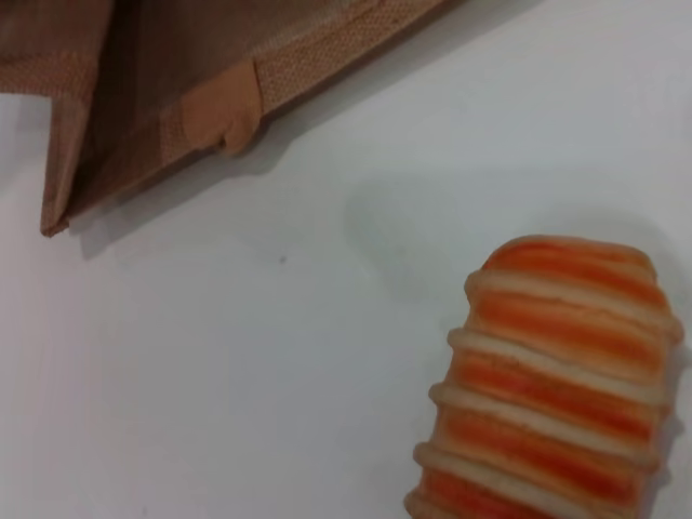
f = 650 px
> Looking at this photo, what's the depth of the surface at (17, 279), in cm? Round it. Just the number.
33
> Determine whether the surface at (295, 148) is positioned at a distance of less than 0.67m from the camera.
yep
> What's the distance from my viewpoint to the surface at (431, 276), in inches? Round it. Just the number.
10
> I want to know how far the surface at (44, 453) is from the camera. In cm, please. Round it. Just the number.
28
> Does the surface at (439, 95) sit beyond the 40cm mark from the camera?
nope
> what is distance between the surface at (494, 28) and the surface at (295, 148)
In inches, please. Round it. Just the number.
4
